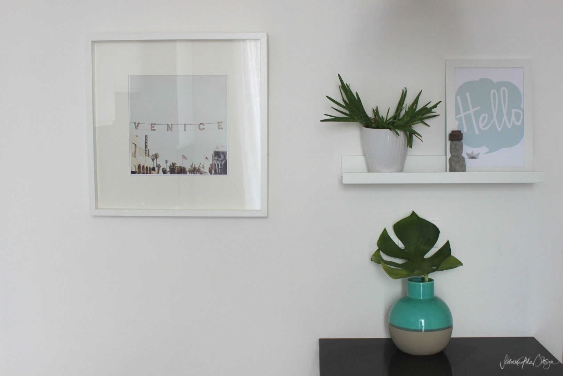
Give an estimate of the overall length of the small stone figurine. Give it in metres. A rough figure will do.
0.1 meters
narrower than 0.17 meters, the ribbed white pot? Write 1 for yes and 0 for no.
1
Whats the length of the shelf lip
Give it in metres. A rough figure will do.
0.5 meters
